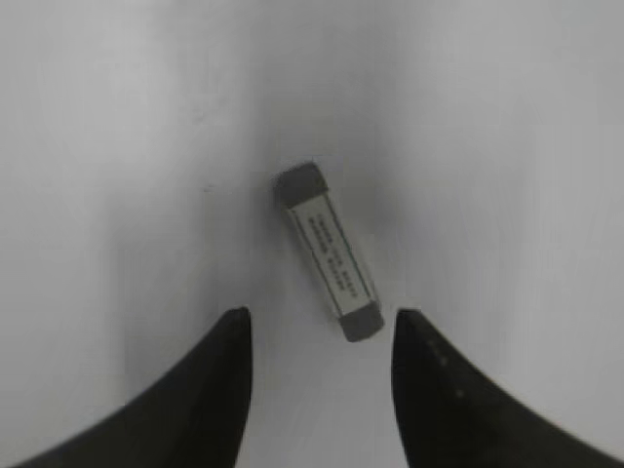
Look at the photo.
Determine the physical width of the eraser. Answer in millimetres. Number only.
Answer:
15
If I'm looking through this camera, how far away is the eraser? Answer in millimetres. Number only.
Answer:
156
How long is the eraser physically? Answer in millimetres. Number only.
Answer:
67
